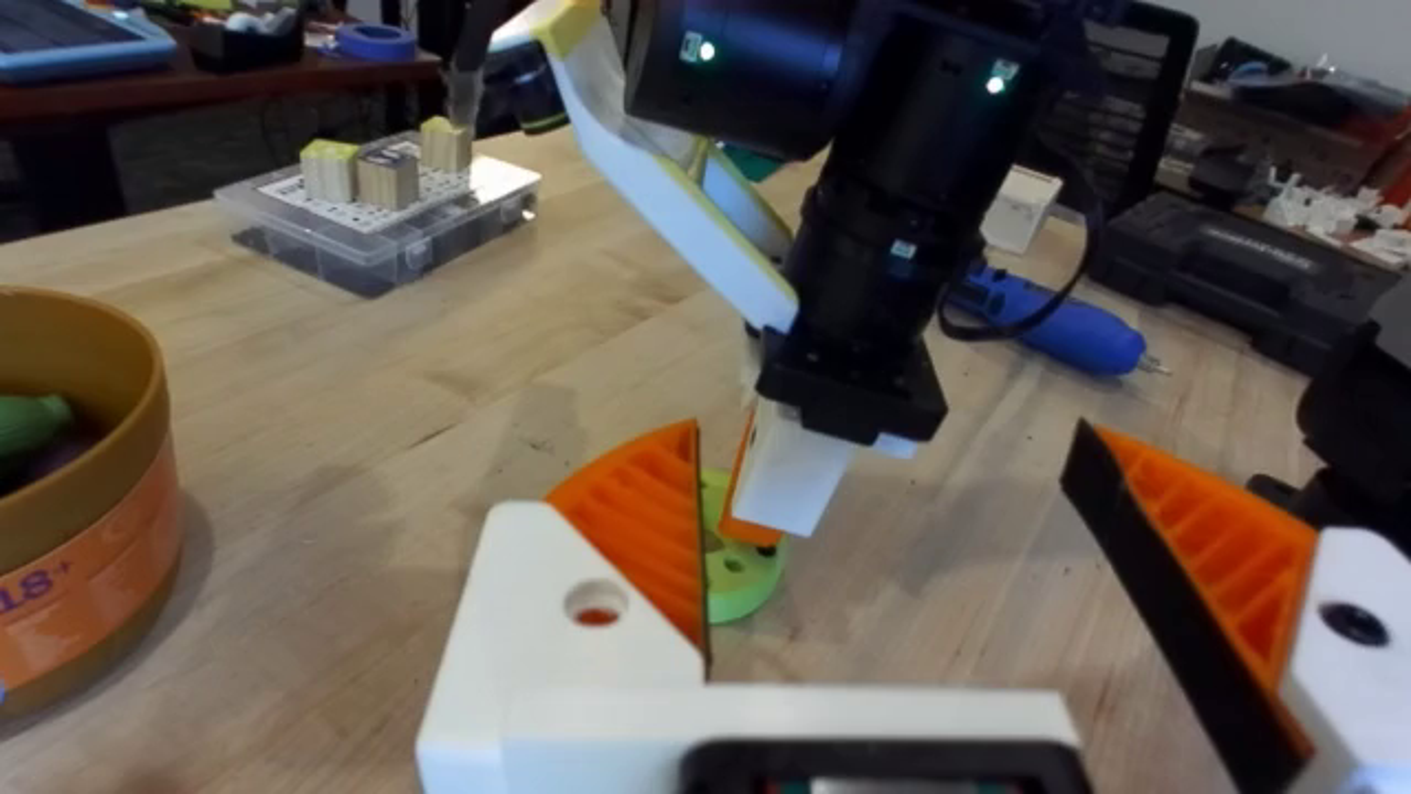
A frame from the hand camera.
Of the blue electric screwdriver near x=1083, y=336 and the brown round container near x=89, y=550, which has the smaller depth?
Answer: brown round container
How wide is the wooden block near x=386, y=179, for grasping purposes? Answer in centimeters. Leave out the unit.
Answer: 3.8
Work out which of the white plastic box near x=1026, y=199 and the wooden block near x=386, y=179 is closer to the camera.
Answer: wooden block
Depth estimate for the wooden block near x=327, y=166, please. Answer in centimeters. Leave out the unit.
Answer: 52.3
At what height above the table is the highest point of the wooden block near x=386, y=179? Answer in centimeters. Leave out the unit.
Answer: 6.6
